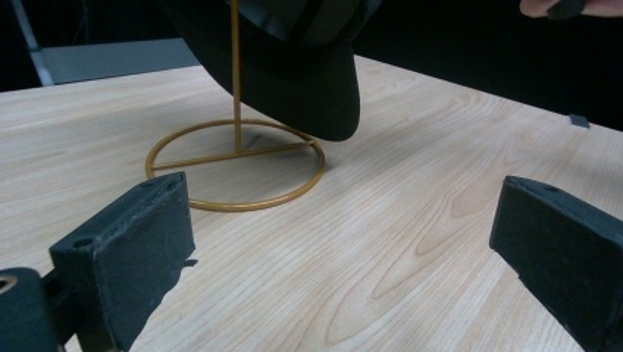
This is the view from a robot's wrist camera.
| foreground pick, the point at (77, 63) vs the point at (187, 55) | the point at (77, 63) |
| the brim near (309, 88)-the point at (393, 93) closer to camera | the brim near (309, 88) |
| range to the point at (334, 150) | 12.9 inches |
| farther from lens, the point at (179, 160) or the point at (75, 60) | the point at (75, 60) |
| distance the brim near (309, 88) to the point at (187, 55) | 70.3 inches |
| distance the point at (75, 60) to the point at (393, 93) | 61.0 inches |
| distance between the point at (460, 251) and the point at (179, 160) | 9.5 inches |
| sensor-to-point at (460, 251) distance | 8.6 inches |
